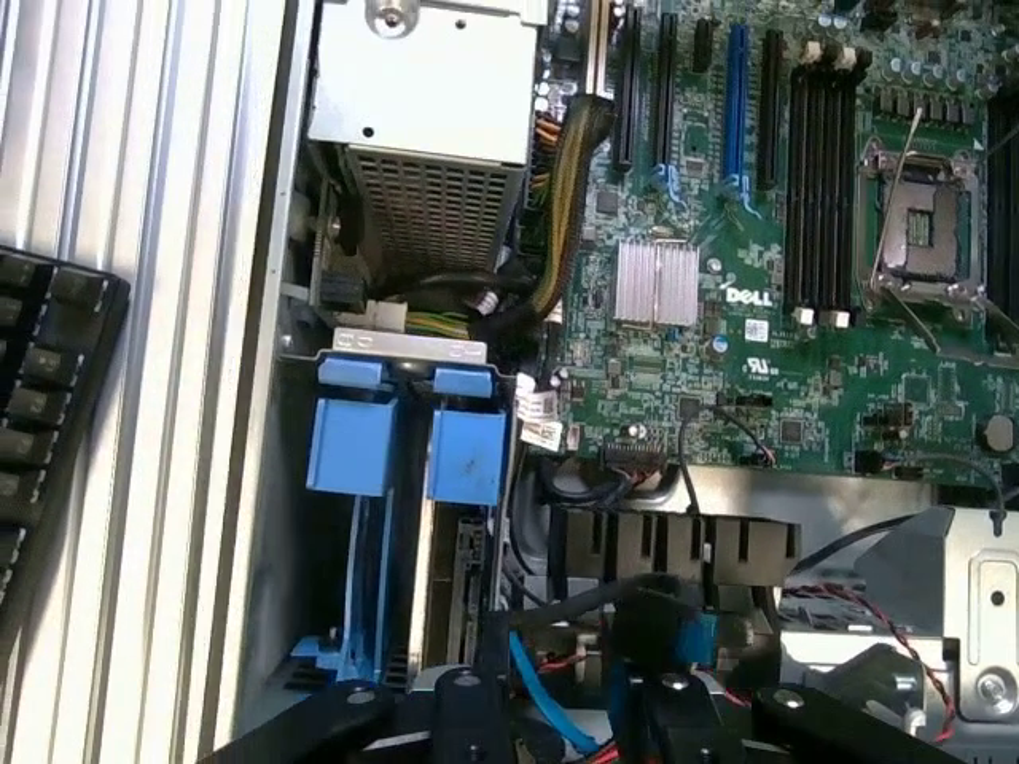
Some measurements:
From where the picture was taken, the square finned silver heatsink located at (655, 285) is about 32.1 cm away.
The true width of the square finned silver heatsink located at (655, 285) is 4.4 cm.
